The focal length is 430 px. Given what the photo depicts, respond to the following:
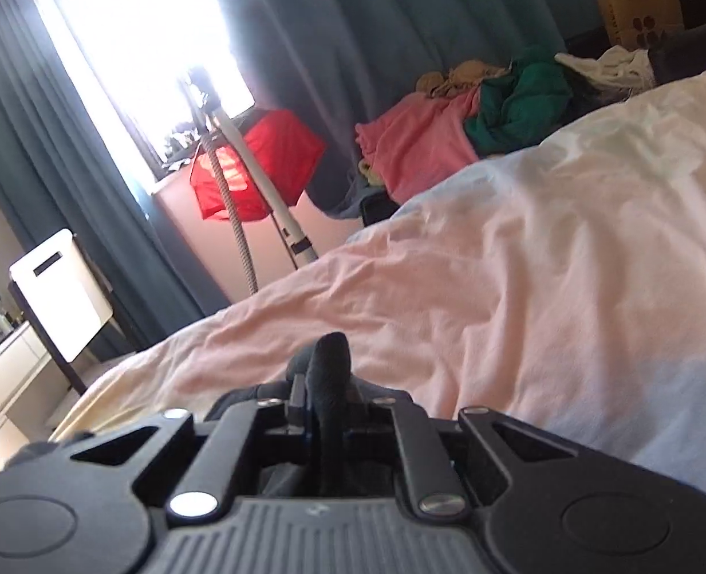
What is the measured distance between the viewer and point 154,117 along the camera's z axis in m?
1.686

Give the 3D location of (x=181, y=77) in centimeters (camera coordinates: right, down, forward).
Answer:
(-40.5, -50.7, 88.2)

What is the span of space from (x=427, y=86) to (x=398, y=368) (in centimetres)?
134.9

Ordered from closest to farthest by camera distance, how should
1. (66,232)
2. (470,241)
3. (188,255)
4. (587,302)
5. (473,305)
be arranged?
(587,302) < (473,305) < (470,241) < (66,232) < (188,255)

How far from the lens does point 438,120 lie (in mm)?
1254

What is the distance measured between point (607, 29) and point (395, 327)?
1581mm

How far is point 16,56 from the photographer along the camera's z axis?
1.310 m

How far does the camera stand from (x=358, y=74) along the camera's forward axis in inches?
55.36

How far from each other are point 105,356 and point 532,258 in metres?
1.966

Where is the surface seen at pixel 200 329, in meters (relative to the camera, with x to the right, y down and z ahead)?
(-0.195, 0.054, 0.523)

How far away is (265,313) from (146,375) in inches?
7.12

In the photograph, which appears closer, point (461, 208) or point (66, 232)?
point (461, 208)

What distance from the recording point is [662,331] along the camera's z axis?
0.226 metres

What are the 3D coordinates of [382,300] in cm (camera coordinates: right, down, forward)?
(2.8, 1.3, 40.8)

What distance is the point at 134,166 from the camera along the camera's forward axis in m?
1.653

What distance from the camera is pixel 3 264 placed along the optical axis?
1568mm

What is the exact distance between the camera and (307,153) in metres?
1.234

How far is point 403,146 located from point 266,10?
2.334 ft

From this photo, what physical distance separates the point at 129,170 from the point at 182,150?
25.3cm

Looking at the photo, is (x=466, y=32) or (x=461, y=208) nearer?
(x=461, y=208)

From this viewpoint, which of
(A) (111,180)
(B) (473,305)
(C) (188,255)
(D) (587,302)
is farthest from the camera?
(C) (188,255)

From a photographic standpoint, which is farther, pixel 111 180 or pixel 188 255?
pixel 188 255

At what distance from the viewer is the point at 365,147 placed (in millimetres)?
1389
